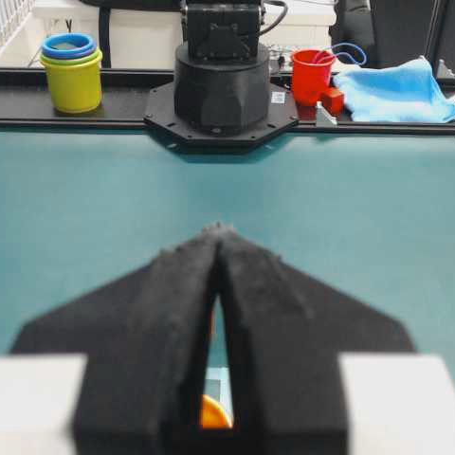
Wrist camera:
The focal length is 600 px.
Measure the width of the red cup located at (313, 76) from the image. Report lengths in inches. Roughly 2.3 in.
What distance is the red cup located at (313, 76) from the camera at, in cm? Roughly 91.8 cm.
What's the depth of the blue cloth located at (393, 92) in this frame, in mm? Roughly 983 mm.
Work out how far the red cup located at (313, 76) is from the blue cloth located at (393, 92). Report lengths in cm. Roughly 15.8 cm.
